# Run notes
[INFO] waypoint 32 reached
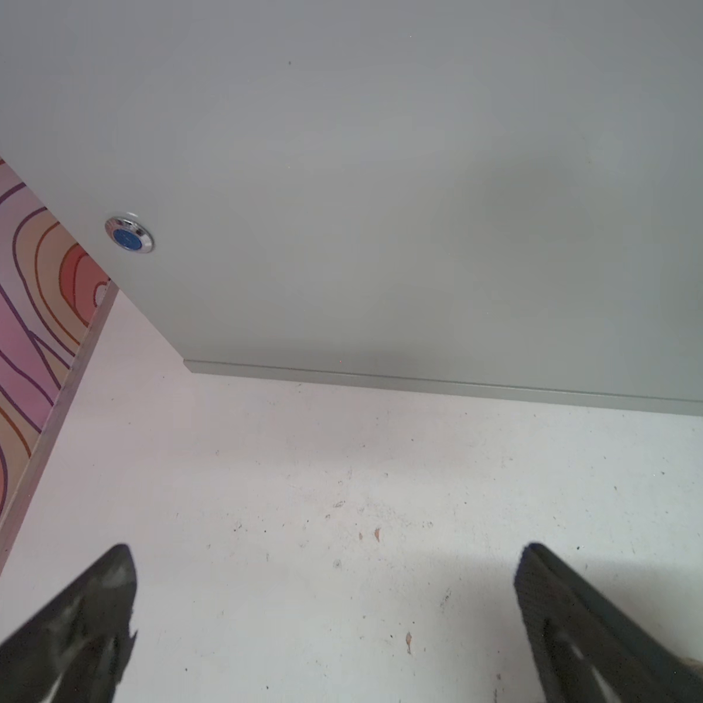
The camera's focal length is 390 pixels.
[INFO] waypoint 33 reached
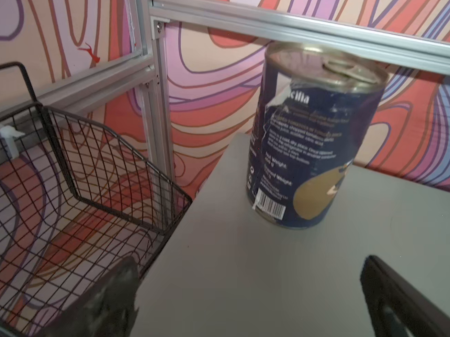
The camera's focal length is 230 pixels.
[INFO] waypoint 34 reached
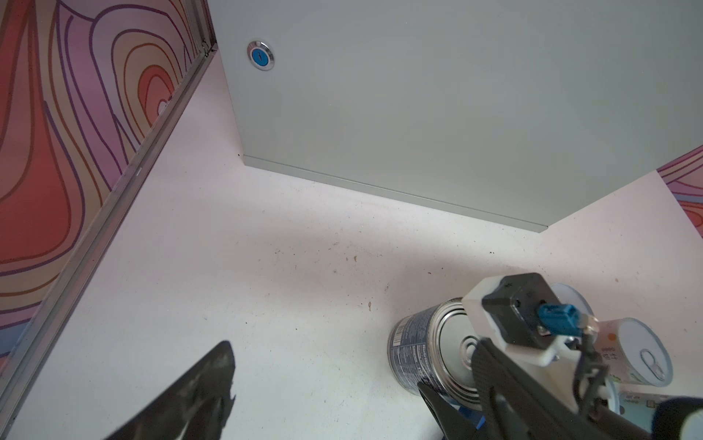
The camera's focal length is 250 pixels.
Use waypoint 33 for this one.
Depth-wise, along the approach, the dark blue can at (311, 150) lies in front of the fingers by 5 cm.
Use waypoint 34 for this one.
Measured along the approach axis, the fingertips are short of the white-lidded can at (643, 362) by 14 cm.
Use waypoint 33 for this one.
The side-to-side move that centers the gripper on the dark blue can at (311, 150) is 4 cm to the right.
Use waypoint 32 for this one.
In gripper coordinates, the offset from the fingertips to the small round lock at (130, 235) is 11 cm to the left, 4 cm up and 17 cm forward.
